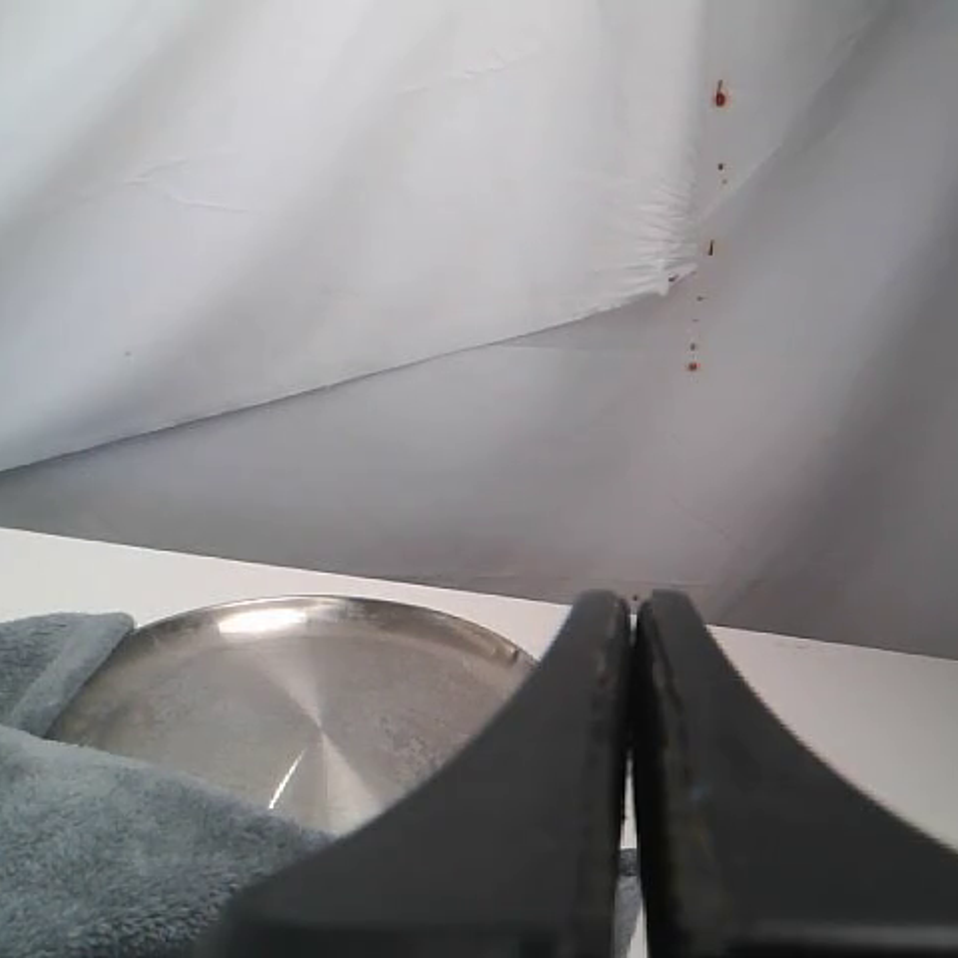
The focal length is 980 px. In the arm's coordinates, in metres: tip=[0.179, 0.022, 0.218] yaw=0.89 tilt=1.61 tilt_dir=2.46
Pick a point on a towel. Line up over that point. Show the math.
Towel: pixel (80, 841)
Spot straight below the gripper: below the image
Gap right in the image ≈ -0.142 m
Gap up in the image ≈ 0.153 m
Image right, in the arm's axes = (cos(yaw), sin(yaw)) = (cos(0.89), sin(0.89)) = (0.629, 0.777)
Image up, in the arm's axes = (-sin(yaw), cos(yaw)) = (-0.777, 0.629)
Move = gap right · image right + gap up · image up = -0.142 · (0.629, 0.777) + 0.153 · (-0.777, 0.629) = (-0.208, -0.014) m
Target = tip + move = (0.179, 0.022) + (-0.208, -0.014) = (-0.029, 0.008) m
Distance to move = √((-0.208)² + (-0.014)²) = 0.208 m
Lined up before moving (within 0.02 m)? 0.208 ≥ 0.02, so no
